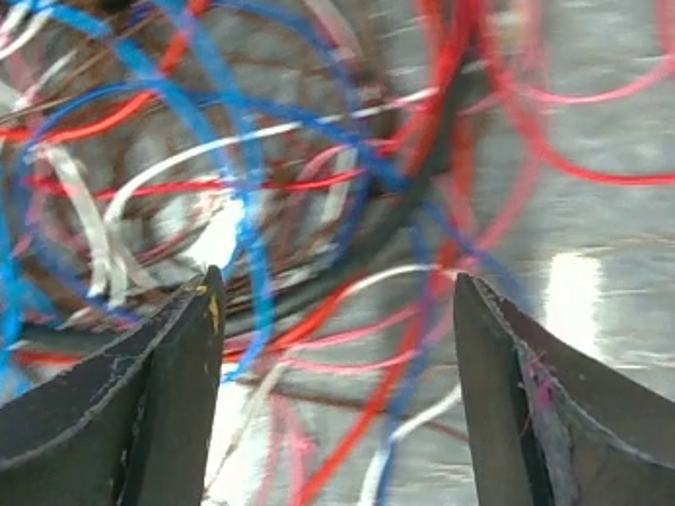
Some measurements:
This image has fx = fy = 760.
Can you see whether the surface at column 605, row 423 or the surface at column 674, row 230 is farther from the camera?
Answer:
The surface at column 674, row 230 lies farther out.
If I'm looking through this camera, how far away is the surface at column 82, row 390?
Answer:
Around 9.3 cm.
Judging from the image, how far is the surface at column 674, row 230 from the surface at column 485, row 384?
Answer:
Estimated: 10.5 cm.
Which is at less depth: the surface at column 485, row 384 or the surface at column 654, row 166?
Answer:
The surface at column 485, row 384 sits closer.
Check whether the distance from the camera to the surface at column 370, row 487 exceeds 10 cm. (yes/no)
Answer:
Yes.
Looking at this photo, what's the depth of the surface at column 20, row 72?
Answer:
Close to 21.1 cm.
